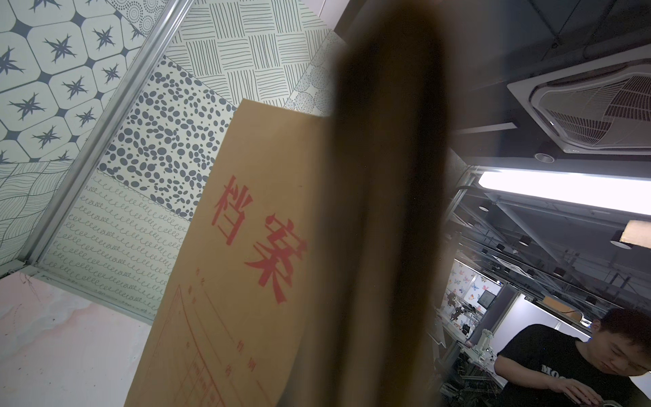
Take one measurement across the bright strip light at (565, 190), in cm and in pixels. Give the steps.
True size: about 7.2 cm
Opposite edges: (564, 201), (568, 173)
Size in pixels = sqrt((568 - 564)^2 + (201 - 173)^2) = 28 px
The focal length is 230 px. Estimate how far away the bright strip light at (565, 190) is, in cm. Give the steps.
Depth = focal length * true size / size in pixels = 230 * 7.2 / 28 = 59.1 cm
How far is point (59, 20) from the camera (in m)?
0.37
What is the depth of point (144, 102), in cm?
61.0
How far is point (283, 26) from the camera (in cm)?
64.5
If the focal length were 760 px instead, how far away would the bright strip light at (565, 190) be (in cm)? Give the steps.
Depth = focal length * true size / size in pixels = 760 * 7.2 / 28 = 195.4 cm
